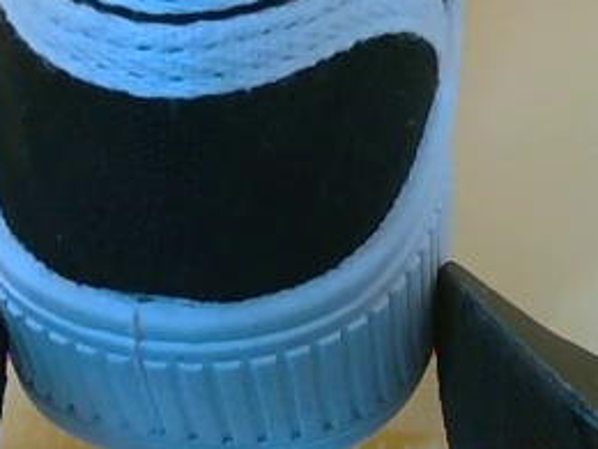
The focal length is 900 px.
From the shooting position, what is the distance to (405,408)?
5.74 inches

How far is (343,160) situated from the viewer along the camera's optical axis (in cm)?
11.2

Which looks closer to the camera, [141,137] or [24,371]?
[141,137]

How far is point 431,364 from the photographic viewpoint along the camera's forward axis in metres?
0.147

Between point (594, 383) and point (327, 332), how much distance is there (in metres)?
0.035

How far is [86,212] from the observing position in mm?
110

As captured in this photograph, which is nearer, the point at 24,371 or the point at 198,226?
the point at 198,226

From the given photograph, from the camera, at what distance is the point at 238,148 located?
106mm

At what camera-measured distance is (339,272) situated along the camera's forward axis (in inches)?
4.64

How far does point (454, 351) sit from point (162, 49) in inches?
2.56

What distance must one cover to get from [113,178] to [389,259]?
1.51 inches

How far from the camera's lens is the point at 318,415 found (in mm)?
125

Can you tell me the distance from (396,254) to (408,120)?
0.018 metres

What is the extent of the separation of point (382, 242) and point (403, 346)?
1.8cm

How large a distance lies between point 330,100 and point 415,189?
23mm

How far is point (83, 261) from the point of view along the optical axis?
113mm

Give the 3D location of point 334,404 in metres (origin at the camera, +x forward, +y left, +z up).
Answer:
(0.126, -0.005, -0.024)

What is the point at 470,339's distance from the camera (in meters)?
0.129

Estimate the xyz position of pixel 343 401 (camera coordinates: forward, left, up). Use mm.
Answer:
(126, -6, -24)

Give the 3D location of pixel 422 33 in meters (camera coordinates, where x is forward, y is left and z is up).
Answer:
(0.118, -0.016, 0.025)
